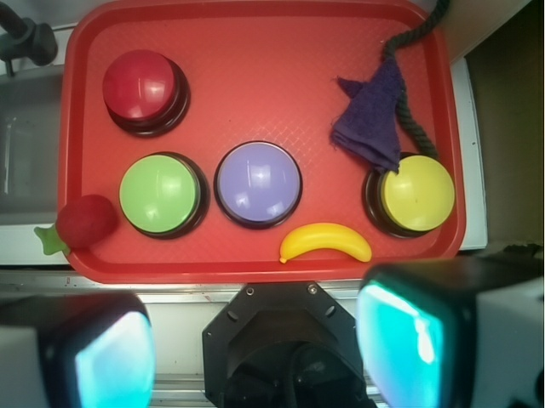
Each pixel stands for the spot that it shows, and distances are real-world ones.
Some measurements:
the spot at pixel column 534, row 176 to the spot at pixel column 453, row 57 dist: 15.6 centimeters
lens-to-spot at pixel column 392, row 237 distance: 28.5 centimeters
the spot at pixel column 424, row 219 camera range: 25.9 centimeters
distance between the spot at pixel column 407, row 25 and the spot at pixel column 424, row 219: 22.6 centimeters
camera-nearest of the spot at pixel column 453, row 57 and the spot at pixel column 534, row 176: the spot at pixel column 534, row 176
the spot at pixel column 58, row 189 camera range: 26.4 centimeters
